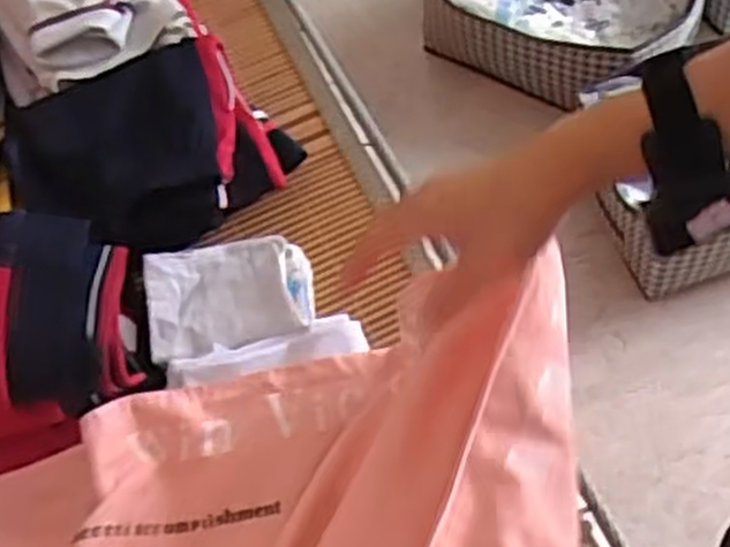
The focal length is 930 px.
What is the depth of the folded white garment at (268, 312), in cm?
85.3
